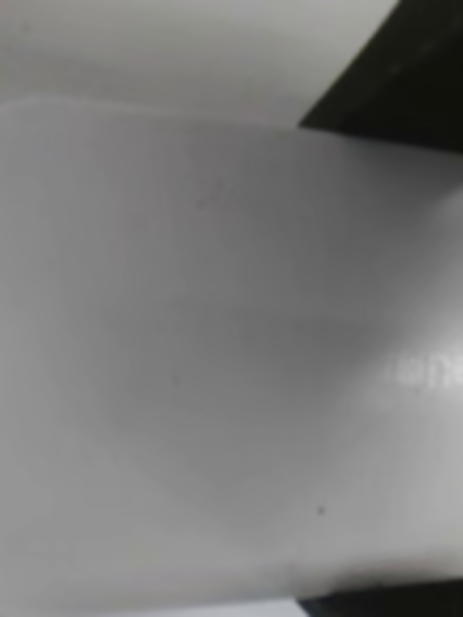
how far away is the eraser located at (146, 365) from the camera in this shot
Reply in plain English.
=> The depth at the eraser located at (146, 365) is 8.9 centimeters.
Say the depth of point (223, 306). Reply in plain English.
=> From the look of it, point (223, 306) is 9.3 centimeters from the camera.
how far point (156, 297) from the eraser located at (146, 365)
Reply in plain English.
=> Between point (156, 297) and the eraser located at (146, 365), the distance is 0.8 centimeters.
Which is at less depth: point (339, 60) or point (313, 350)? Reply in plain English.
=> Of point (313, 350) and point (339, 60), the one nearer the lens is point (313, 350).
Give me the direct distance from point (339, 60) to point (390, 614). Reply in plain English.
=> Point (339, 60) and point (390, 614) are 13.5 centimeters apart.
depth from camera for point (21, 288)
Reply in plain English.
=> The depth at point (21, 288) is 8.6 centimeters.
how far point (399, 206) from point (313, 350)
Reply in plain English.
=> A straight line from point (399, 206) to point (313, 350) would be 2.4 centimeters long.
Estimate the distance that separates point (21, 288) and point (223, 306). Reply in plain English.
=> Going straight from point (21, 288) to point (223, 306) covers 2.4 centimeters.
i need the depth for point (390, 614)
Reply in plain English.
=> The depth at point (390, 614) is 9.3 centimeters.
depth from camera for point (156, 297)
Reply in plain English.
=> The camera sees point (156, 297) at a depth of 9.0 centimeters.
